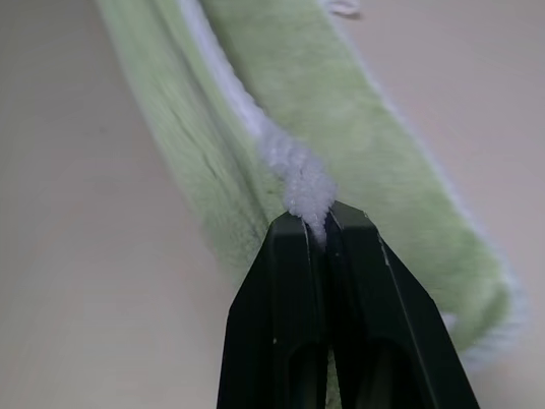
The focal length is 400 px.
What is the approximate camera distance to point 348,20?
284 millimetres

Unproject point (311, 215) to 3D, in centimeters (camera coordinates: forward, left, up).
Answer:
(8.2, -0.8, -0.2)

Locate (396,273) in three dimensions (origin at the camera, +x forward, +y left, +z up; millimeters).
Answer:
(68, -21, -12)

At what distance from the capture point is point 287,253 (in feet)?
0.23

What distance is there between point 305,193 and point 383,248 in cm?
2.4

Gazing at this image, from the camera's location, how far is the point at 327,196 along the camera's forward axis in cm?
9.0

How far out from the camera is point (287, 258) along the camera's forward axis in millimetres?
69

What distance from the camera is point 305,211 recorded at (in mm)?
84

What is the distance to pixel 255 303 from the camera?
65 mm

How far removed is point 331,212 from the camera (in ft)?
0.28

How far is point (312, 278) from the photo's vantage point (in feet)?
0.21

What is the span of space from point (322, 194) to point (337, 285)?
0.03 m

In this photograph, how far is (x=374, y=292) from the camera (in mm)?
63

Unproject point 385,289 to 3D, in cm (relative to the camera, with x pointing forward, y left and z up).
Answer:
(6.4, -1.8, -1.3)

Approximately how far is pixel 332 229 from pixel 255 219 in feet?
0.14
